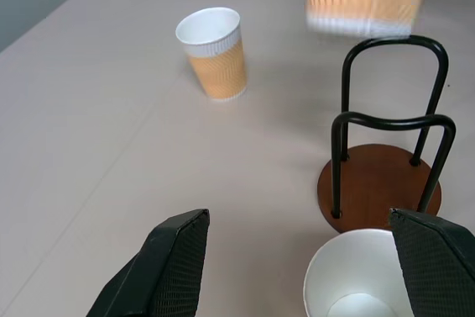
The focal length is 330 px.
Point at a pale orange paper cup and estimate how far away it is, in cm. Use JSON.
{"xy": [214, 60], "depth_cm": 36.1}
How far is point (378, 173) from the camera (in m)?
0.302
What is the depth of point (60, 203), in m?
0.350
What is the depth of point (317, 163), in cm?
32.5
